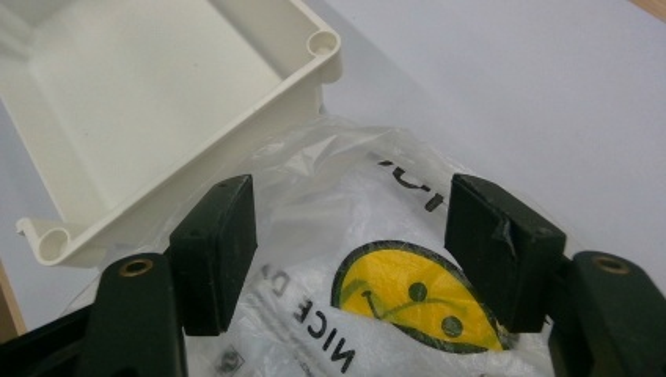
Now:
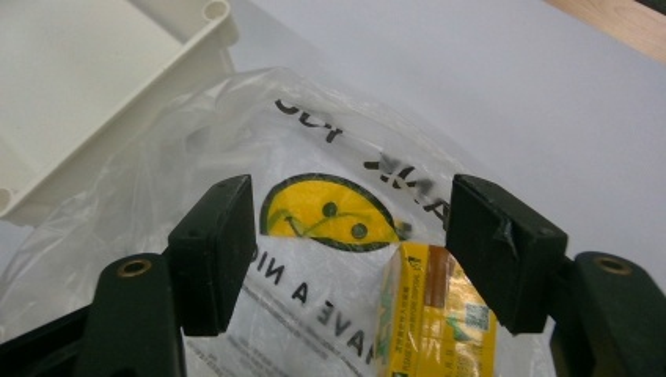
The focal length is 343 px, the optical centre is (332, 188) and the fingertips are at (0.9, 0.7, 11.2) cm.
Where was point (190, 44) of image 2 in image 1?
[291, 82]
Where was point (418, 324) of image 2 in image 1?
out of view
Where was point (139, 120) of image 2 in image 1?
[219, 161]
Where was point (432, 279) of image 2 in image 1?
out of view
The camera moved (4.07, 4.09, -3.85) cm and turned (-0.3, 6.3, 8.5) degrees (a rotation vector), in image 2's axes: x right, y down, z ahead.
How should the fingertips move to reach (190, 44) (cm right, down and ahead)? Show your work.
Match in image 1: (291, 82)
Lens distortion: small
Without the rotation = (291, 82) rotated by (0.3, -6.3, -8.5) degrees = (236, 88)
Disparity in x = 236 - 190 = 46 px
Pixels from centre = 236 - 332 = -96 px
Depth = (focal length * move right - pixels from centre * move ahead) / disparity = (343 * 4.07 - (-96) * (-3.85)) / 46 = (1396.01 - 369.6) / 46 = 1026.41 / 46 = 22.3 cm
Right of the camera = (x - centre x) * depth / focal length = (190 - 332) * 22.3 / 343 = -9.2 cm
Down from the camera = (y - centre y) * depth / focal length = (44 - 188) * 22.3 / 343 = -9.4 cm
Offset = (right, down, depth) - fingertips = (-9.2, -9.4, 22.3) - (0.9, 0.7, 11.2) = (-10.1, -10.1, 11.1) cm
Between the fingers? no
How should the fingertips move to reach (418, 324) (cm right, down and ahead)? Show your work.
Match in image 1: out of view, so can't triangulate
Estimated depth ~ 13.2 cm
Right of the camera = (x - centre x) * depth / focal length = (418 - 332) * 13.2 / 343 = 3.3 cm
Down from the camera = (y - centre y) * depth / focal length = (324 - 188) * 13.2 / 343 = 5.2 cm
Offset = (right, down, depth) - fingertips = (3.3, 5.2, 13.2) - (0.9, 0.7, 11.2) = (2.4, 4.5, 2.0) cm
Between the fingers? no
